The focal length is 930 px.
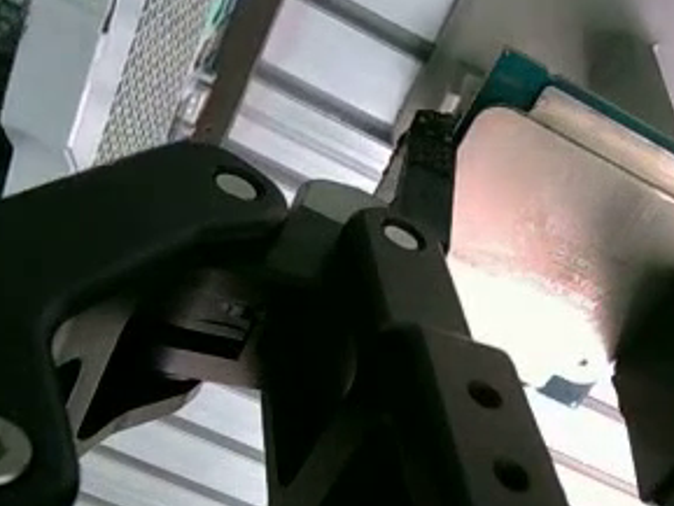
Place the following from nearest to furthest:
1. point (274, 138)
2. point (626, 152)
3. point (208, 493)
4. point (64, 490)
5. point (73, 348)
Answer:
point (64, 490), point (73, 348), point (626, 152), point (274, 138), point (208, 493)

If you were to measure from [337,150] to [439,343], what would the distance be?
325 millimetres

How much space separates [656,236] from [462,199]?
1.22 inches

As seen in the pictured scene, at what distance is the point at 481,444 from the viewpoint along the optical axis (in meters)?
0.077

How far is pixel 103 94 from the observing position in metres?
0.242

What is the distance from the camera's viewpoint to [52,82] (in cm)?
22.6

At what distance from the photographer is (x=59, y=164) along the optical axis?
0.246 metres

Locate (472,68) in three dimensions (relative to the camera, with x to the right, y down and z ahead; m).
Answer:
(0.055, -0.074, 0.373)

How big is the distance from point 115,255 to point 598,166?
76mm

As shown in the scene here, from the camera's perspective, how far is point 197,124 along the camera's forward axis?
0.390 meters

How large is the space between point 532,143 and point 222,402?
1.232ft

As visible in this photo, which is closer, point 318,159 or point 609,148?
point 609,148

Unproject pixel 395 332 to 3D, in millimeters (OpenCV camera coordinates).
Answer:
(6, 8, 91)

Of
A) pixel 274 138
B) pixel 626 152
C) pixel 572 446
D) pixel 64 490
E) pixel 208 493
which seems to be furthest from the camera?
pixel 208 493

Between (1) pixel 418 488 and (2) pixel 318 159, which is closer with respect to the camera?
(1) pixel 418 488

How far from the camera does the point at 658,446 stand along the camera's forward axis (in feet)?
0.430

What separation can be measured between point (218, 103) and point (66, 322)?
0.309 metres

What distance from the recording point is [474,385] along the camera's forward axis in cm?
8.5

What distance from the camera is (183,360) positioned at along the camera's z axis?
108mm

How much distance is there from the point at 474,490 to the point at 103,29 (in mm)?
173

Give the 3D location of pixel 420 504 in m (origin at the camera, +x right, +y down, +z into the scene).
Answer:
(0.007, 0.021, 0.076)

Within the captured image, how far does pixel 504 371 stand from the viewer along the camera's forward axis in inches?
3.51

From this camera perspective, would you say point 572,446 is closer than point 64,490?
No
